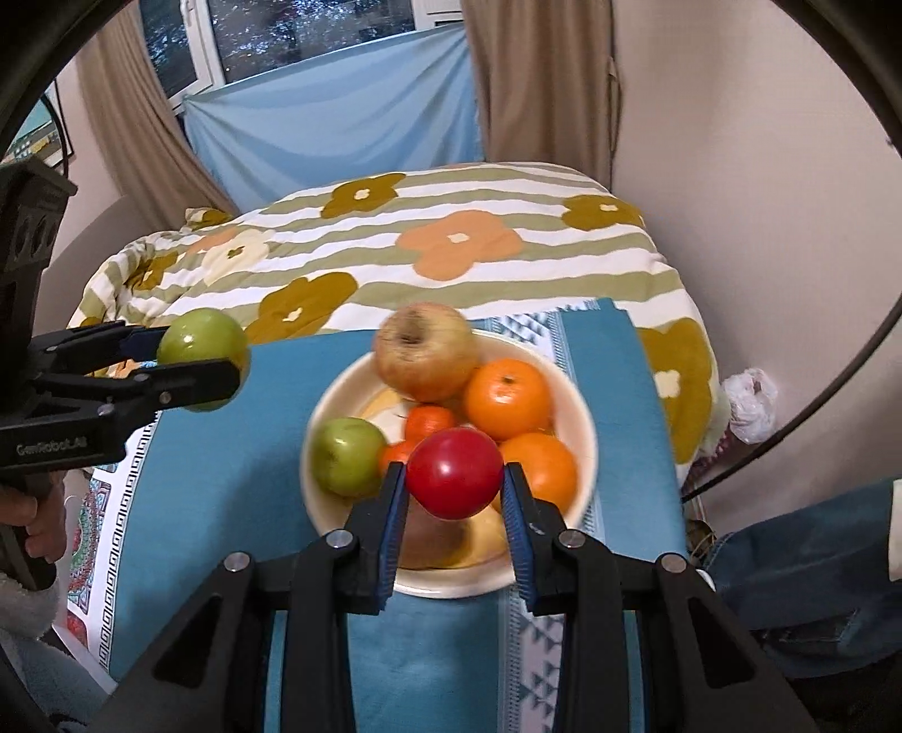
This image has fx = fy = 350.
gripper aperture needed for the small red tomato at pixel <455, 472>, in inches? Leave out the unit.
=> 1.2
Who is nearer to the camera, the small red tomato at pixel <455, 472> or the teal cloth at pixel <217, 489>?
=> small red tomato
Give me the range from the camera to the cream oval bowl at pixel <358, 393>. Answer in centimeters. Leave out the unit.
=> 26.9
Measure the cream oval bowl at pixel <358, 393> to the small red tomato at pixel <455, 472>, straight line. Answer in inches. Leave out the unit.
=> 7.2
